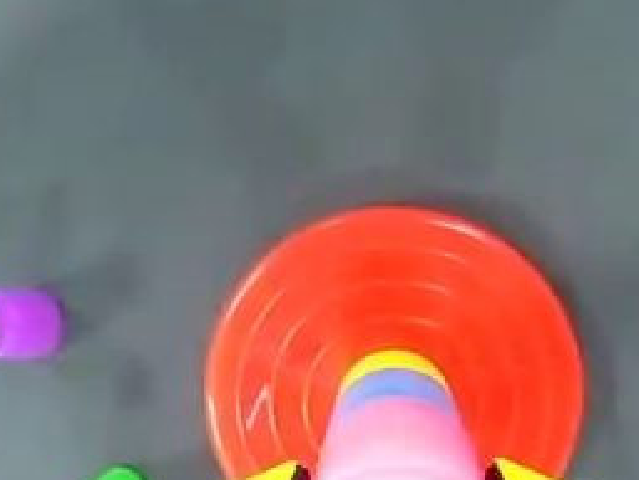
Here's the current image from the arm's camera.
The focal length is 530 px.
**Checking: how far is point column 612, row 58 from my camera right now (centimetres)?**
about 23.5 cm

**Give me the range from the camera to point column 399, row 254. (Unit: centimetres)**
about 21.9 cm

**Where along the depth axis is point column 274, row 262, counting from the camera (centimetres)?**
about 22.7 cm

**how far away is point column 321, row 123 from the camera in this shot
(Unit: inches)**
about 9.9 in

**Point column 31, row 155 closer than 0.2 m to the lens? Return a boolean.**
false

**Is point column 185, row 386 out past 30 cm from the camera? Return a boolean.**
false

